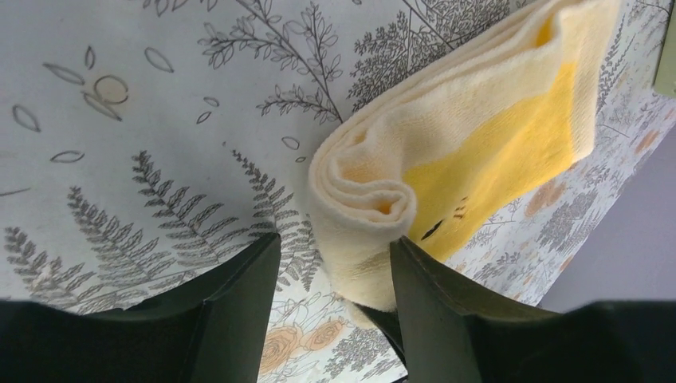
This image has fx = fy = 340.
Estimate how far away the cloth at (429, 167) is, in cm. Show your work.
Actual size: about 18.2 cm
Opposite edges: (321, 254), (616, 19)
Size in the image = sqrt((616 - 321)^2 + (254 - 19)^2) = 377 px
Distance from the camera = focal length * actual size / size in the image = 340 * 18.2 / 377 = 16.4 cm
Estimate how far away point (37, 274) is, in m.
0.100
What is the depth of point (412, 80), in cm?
14.4
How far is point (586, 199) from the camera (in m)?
0.454
